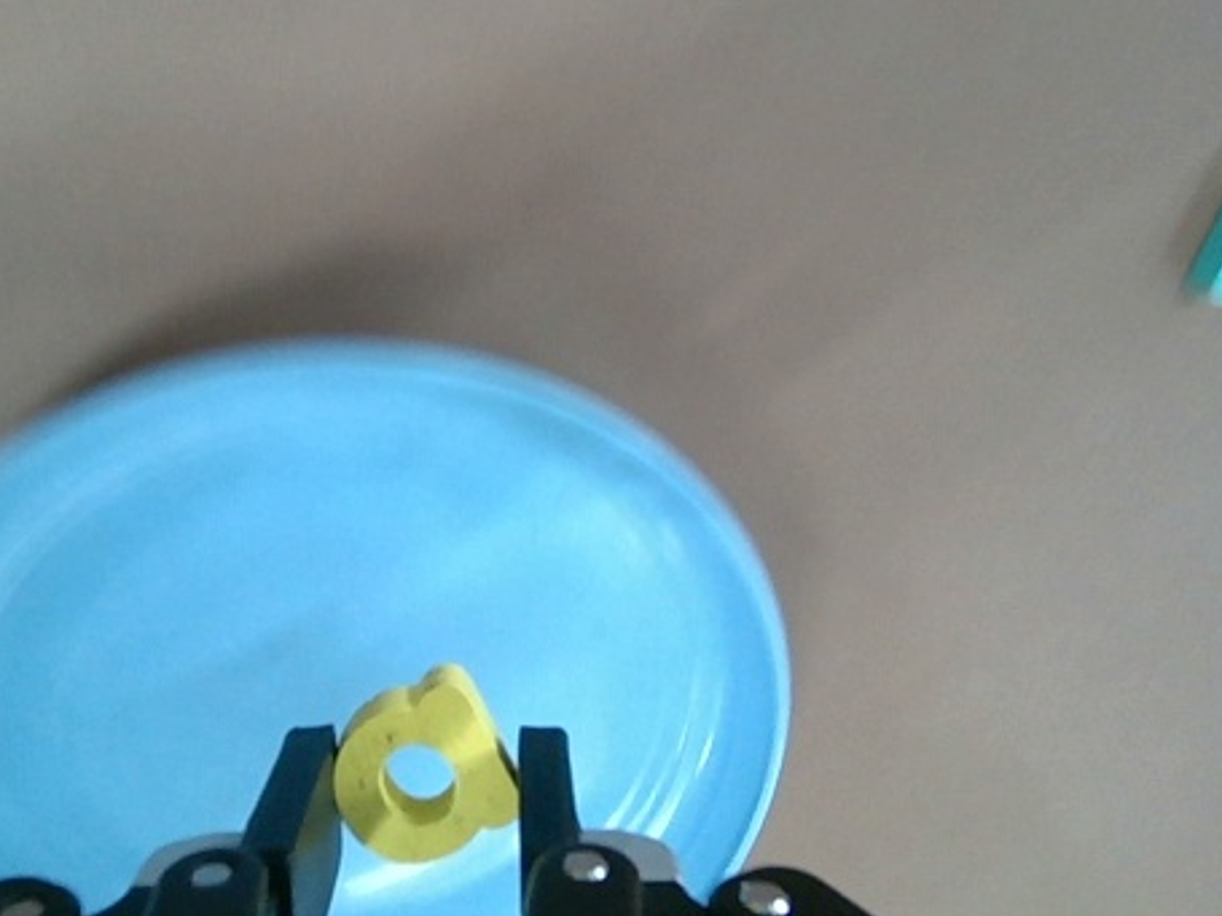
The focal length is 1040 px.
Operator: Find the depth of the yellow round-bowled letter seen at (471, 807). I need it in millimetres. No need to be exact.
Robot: 148 millimeters
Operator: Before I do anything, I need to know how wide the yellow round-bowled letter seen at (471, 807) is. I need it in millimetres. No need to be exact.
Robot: 26 millimeters
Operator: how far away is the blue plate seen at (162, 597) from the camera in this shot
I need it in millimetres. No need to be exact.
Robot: 210 millimeters
